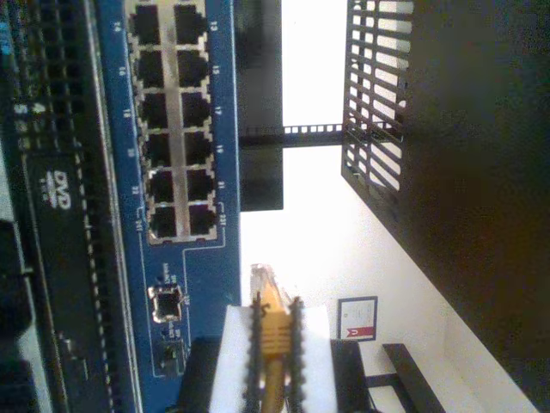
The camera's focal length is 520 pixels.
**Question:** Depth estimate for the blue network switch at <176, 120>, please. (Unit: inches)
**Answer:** 7.4 inches

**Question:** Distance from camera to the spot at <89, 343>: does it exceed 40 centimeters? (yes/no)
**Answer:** no

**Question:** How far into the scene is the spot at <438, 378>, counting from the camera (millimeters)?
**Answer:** 4156 millimeters

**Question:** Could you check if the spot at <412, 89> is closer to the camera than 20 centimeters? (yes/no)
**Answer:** no

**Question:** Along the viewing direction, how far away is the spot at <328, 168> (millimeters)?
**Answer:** 3325 millimeters

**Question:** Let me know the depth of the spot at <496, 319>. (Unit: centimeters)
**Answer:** 31.9 centimeters

